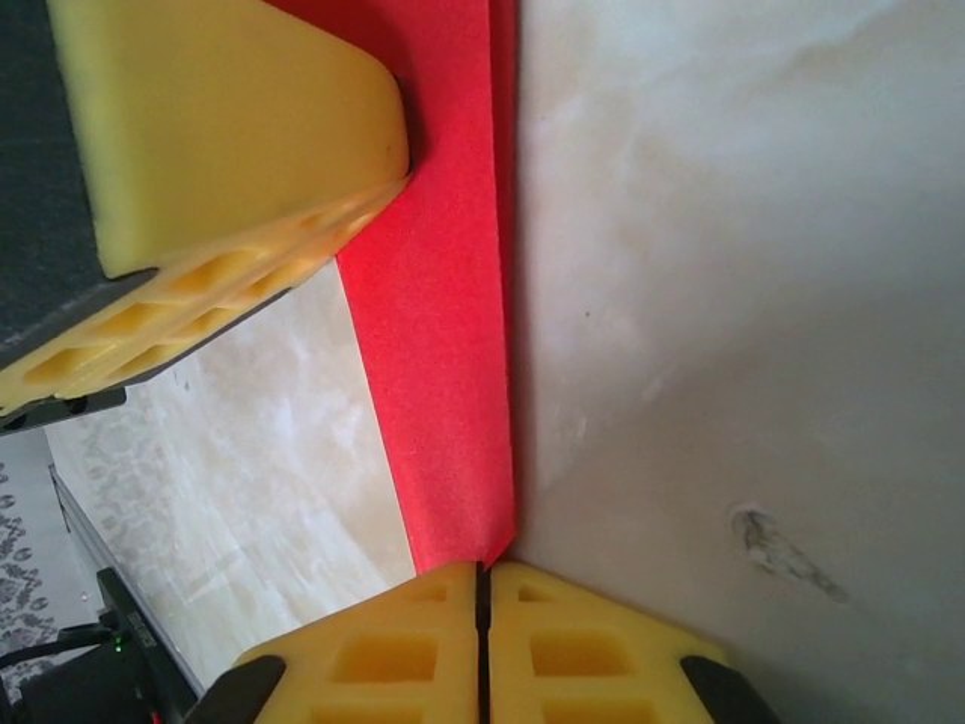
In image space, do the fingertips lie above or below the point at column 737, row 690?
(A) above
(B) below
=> A
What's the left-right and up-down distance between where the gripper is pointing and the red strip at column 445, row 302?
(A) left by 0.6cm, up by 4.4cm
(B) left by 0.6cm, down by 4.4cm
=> A
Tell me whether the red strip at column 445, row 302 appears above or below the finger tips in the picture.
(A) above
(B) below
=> A
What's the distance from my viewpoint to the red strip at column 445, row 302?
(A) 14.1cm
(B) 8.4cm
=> B
